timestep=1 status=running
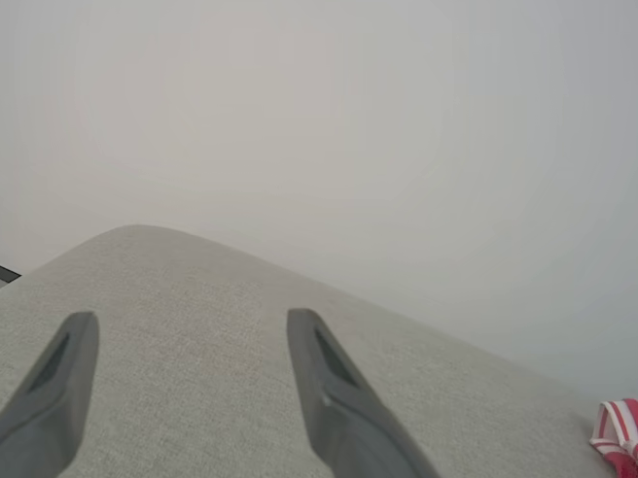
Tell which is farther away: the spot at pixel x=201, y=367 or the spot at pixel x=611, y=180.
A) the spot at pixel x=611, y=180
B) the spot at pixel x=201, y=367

A

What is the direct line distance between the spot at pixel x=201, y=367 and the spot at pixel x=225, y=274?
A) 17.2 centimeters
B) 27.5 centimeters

A

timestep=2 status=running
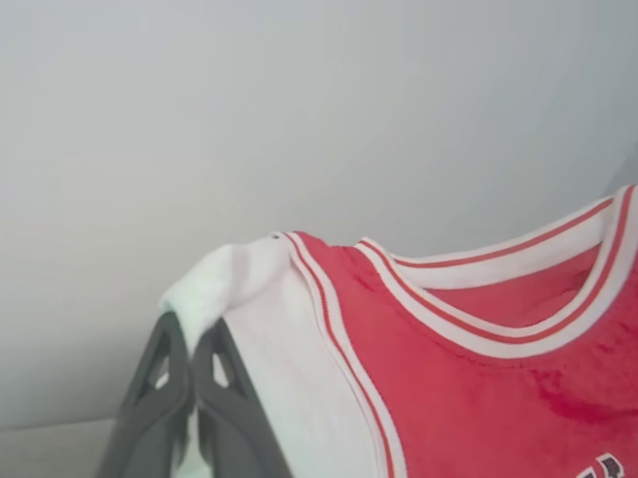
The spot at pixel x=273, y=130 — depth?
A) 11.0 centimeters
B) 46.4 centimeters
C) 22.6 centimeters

B

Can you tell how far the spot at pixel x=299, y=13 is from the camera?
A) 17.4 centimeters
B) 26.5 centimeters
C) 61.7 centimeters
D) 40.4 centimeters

D

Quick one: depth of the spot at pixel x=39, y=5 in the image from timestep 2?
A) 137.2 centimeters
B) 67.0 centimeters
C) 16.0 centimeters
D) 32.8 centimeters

D

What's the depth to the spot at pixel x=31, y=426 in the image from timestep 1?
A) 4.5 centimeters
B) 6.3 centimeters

B

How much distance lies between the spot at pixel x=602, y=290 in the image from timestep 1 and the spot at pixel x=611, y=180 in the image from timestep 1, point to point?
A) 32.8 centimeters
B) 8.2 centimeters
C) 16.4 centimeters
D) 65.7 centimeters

C

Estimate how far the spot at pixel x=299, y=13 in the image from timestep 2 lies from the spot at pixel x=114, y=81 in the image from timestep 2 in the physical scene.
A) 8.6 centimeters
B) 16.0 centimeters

B

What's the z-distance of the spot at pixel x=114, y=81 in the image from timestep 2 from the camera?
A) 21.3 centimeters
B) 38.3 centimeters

B

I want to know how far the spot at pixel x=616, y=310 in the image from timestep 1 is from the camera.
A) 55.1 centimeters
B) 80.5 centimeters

B

